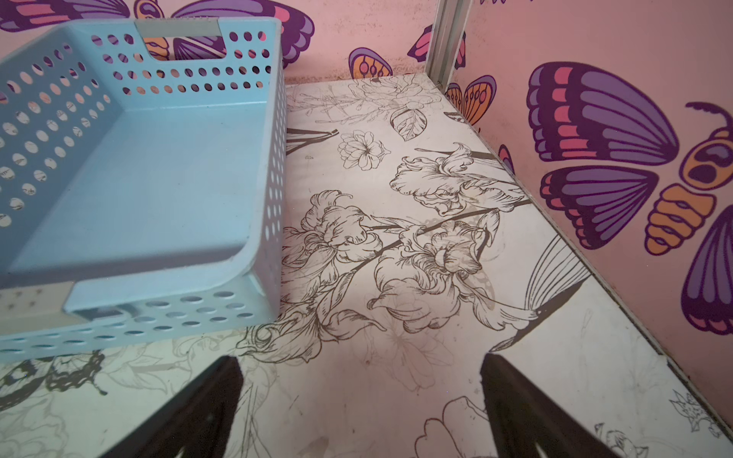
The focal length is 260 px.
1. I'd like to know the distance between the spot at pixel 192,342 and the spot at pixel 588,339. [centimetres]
25.7 centimetres
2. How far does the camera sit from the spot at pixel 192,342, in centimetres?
16.1 centimetres
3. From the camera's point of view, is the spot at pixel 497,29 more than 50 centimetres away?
no
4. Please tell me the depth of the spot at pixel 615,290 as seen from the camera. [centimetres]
23.8 centimetres
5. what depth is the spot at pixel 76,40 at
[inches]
10.1 inches
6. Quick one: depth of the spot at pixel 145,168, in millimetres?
255 millimetres
